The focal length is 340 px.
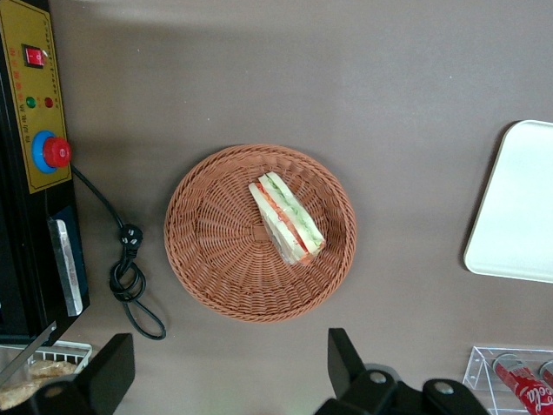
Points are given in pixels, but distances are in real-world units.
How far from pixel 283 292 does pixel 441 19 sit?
0.481 m

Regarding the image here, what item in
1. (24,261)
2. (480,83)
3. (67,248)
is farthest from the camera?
(480,83)

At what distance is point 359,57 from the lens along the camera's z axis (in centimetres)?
49.5

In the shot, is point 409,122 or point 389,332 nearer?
point 409,122

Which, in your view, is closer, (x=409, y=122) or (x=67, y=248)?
(x=67, y=248)

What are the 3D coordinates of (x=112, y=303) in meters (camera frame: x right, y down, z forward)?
(-0.296, 0.173, 0.607)

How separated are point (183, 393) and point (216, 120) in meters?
0.536

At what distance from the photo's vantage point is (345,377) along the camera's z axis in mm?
117

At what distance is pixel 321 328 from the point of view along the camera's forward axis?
62.7cm

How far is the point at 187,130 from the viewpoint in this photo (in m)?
0.522

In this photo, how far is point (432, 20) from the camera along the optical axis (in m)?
0.482

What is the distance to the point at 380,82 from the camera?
505mm

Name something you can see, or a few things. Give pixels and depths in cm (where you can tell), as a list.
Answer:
- round reddish-brown wicker basket (211, 260): 56.9 cm
- cream tray (520, 208): 56.2 cm
- sandwich (287, 218): 46.7 cm
- coiled cable (129, 277)
- red button (56, 152): 45.2 cm

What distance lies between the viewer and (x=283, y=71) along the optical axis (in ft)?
1.639

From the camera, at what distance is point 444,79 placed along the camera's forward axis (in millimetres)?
505

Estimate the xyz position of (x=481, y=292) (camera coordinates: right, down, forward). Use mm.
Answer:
(375, 156, 610)

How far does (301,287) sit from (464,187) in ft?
1.043

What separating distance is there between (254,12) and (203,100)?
0.466 ft
